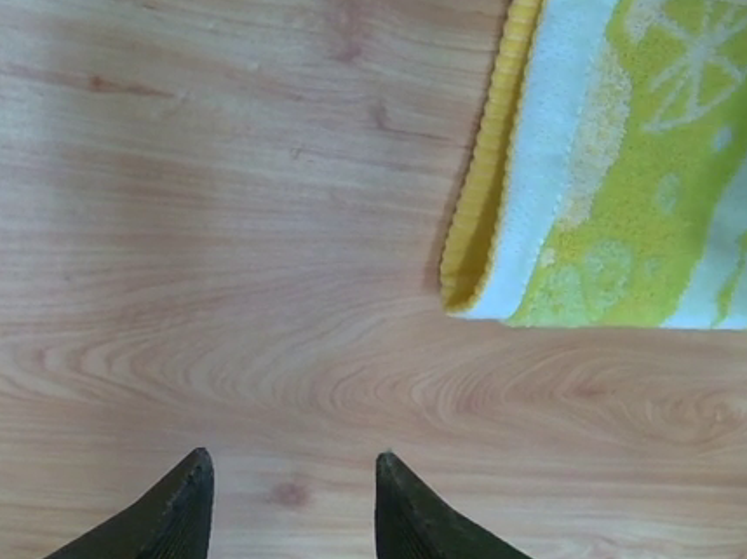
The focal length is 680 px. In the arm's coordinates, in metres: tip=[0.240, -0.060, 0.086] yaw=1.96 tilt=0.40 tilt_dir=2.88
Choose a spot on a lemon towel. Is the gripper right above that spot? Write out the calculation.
Lemon towel: pixel (652, 187)
Where the gripper would land: (232, 314)
Offset right in the image ≈ 0.131 m
Offset up in the image ≈ 0.036 m
Image right, in the arm's axes = (cos(yaw), sin(yaw)) = (cos(1.96), sin(1.96)) = (-0.379, 0.925)
Image up, in the arm's axes = (-sin(yaw), cos(yaw)) = (-0.925, -0.379)
Move = offset right × image right + offset up × image up = 0.131 × (-0.379, 0.925) + 0.036 × (-0.925, -0.379) = (-0.083, 0.108) m
New position = tip + move = (0.240, -0.060) + (-0.083, 0.108) = (0.157, 0.048) m
Distance to move = √((-0.083)² + 0.108²) = 0.136 m
Lined up (within 0.02 m)? 0.136 ≥ 0.02, so no
